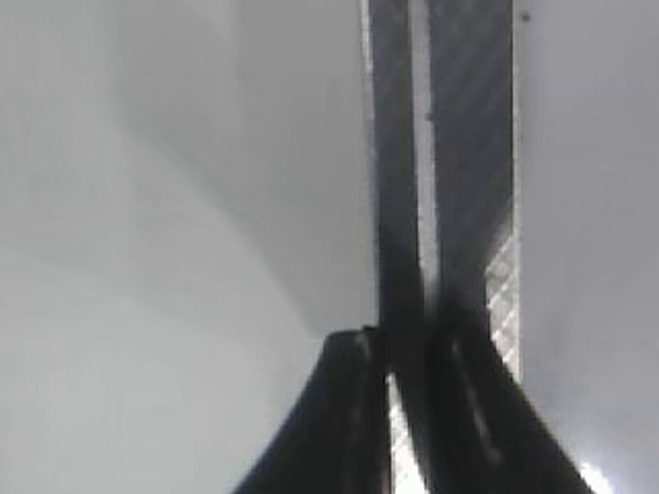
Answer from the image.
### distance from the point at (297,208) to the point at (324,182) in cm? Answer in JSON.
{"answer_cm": 0.5}

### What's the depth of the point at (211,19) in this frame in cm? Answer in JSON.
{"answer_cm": 10.5}

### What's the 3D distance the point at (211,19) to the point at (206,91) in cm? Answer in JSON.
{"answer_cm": 0.8}

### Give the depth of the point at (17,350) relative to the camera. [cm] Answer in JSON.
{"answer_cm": 12.4}

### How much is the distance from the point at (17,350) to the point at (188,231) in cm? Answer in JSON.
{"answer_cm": 2.6}

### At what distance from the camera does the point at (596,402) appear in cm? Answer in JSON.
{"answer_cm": 12.2}

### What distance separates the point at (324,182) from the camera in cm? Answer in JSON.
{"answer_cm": 11.2}

